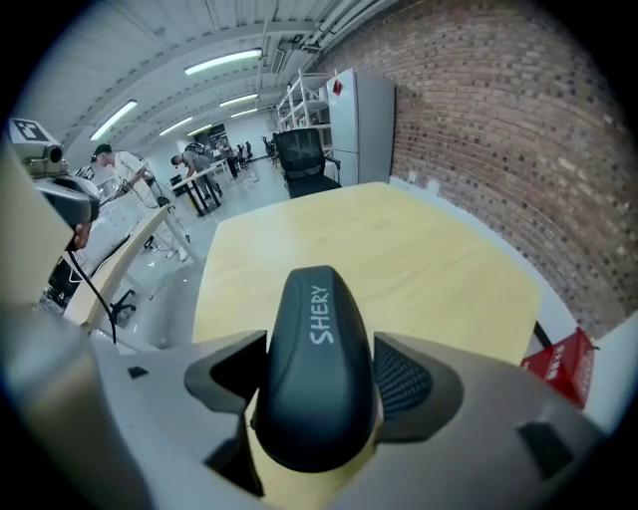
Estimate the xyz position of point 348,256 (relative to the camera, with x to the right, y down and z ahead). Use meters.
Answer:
(0.045, 0.000, 0.249)

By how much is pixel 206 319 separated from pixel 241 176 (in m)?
5.123

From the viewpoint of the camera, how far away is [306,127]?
2.013 m

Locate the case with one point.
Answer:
(317,349)

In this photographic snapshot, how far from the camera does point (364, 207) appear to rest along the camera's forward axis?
0.368m

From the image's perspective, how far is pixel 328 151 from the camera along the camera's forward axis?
250.0cm

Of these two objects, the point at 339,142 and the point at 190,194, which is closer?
the point at 339,142

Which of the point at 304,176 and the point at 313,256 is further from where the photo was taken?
the point at 304,176

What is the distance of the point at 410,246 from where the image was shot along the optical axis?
0.252 meters

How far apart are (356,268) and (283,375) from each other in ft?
0.607

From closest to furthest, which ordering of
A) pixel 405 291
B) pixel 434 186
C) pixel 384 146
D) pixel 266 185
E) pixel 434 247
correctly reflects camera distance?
pixel 405 291, pixel 434 247, pixel 434 186, pixel 384 146, pixel 266 185

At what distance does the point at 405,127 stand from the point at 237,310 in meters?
2.037

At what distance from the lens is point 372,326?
0.163 meters

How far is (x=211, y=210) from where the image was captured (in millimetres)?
2460

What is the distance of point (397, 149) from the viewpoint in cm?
143.3

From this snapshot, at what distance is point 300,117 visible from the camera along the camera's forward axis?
2.375 metres

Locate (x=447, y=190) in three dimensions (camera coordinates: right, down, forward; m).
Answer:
(1.185, -0.624, 1.109)

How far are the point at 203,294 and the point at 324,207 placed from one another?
0.331 metres
